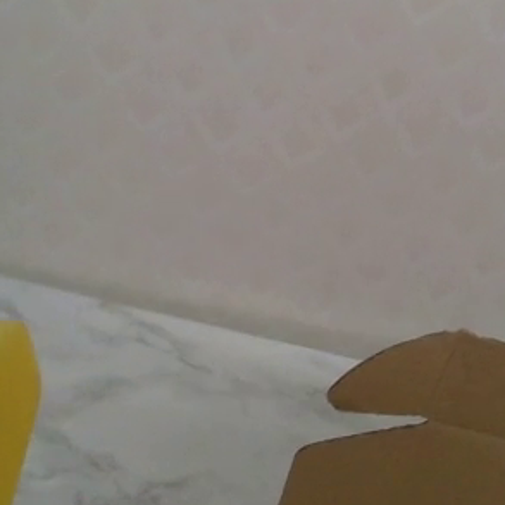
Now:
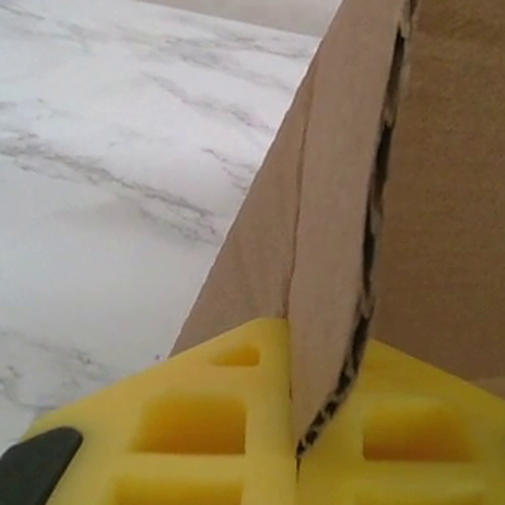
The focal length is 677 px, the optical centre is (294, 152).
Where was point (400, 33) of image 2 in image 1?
moved
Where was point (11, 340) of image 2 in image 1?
out of view
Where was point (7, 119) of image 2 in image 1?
[189, 496]
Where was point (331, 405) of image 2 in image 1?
on the gripper
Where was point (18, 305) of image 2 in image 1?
out of view
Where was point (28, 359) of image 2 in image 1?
out of view
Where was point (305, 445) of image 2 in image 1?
on the gripper
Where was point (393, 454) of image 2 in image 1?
on the gripper
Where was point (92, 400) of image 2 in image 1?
on the gripper
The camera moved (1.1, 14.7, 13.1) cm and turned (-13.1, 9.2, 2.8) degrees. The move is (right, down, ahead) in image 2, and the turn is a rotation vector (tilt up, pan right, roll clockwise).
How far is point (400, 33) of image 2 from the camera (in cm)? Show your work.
In image 1: it moved, so can't triangulate
Estimated depth ≈ 6.6 cm
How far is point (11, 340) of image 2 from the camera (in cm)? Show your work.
In image 1: out of view, so can't triangulate
Estimated depth ≈ 24.0 cm
